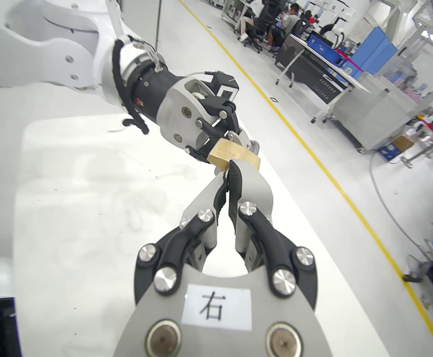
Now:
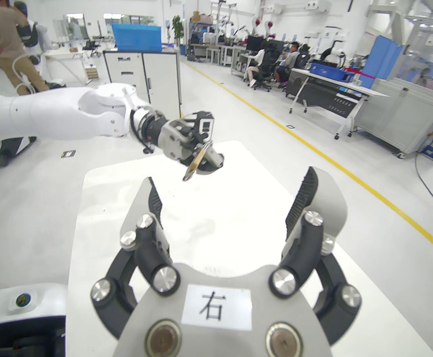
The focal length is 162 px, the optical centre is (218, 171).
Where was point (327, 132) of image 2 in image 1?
[305, 114]
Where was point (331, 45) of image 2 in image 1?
[334, 21]
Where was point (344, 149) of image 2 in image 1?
[316, 134]
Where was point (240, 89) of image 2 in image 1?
[228, 40]
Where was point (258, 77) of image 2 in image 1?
[251, 33]
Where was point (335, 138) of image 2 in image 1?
[312, 121]
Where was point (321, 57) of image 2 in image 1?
[320, 31]
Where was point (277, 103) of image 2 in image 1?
[265, 69]
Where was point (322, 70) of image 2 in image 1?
[320, 46]
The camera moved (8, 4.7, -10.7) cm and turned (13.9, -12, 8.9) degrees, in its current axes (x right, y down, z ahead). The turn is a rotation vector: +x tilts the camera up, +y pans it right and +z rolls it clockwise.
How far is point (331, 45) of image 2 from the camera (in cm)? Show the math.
Same point in image 1: (334, 21)
Lens distortion: too large to triangulate
Depth by eye ≈ 296.3 cm
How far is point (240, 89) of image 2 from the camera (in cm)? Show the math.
Same point in image 1: (228, 40)
Lens distortion: too large to triangulate
Depth by eye ≈ 405.8 cm
